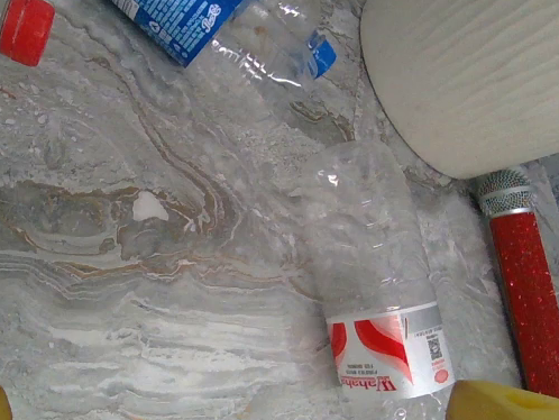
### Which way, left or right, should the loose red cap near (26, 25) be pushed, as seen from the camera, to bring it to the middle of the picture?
Right

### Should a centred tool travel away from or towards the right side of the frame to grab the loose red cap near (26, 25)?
Away from

